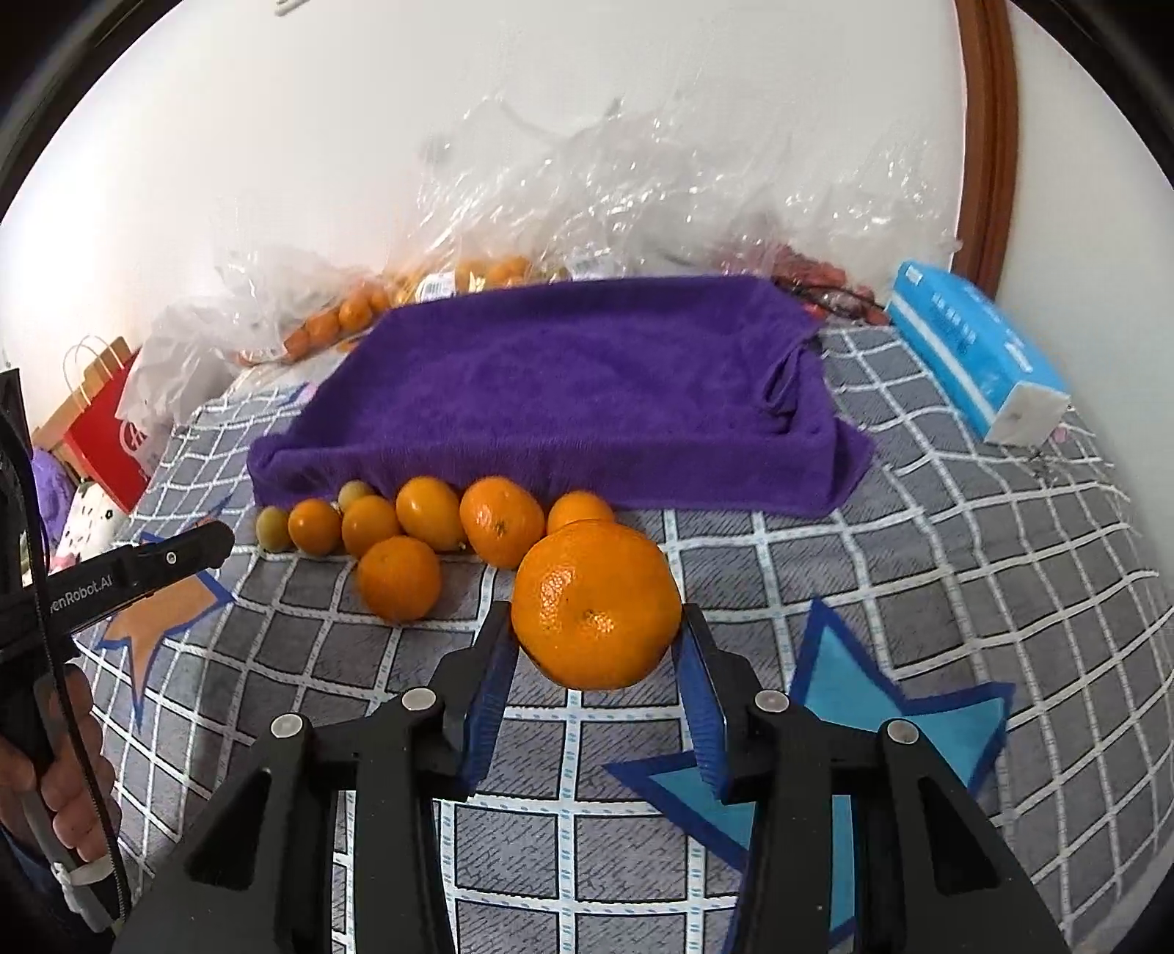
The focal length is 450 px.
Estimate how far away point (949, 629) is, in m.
0.14
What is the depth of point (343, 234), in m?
0.44
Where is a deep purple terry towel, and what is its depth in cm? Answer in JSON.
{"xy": [565, 396], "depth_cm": 28.5}
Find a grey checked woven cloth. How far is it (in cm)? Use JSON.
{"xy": [976, 557], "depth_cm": 16.6}
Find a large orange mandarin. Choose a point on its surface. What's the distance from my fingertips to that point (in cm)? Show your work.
Where the fingertips would meet: pixel (599, 624), depth ≈ 12.9 cm
Large orange mandarin: pixel (596, 607), depth ≈ 9.8 cm
Ahead = object depth − fingertip depth = 9.8 − 12.9 = -3.1 cm
Right of the fingertips ≈ -0.1 cm
Down from the fingertips ≈ -1.3 cm
Straight-line distance = √(ahead² + right² + down²) = √((-3.1)² + (-0.1)² + (-1.3)²) = 3.4 cm
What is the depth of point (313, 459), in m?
0.23
